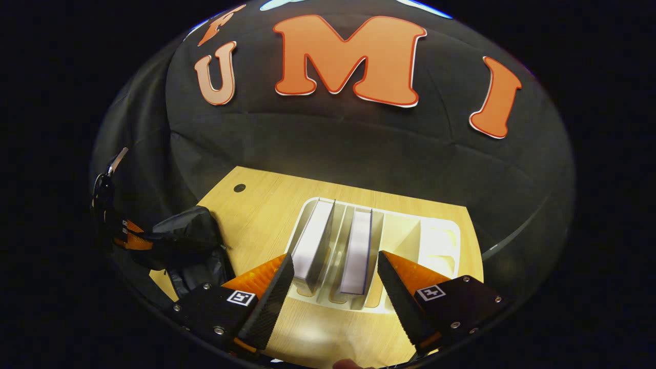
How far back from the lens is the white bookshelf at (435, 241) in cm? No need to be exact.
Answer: 25 cm
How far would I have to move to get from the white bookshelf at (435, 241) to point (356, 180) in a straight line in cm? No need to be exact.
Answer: 39 cm
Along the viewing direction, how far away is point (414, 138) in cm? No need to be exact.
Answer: 37 cm
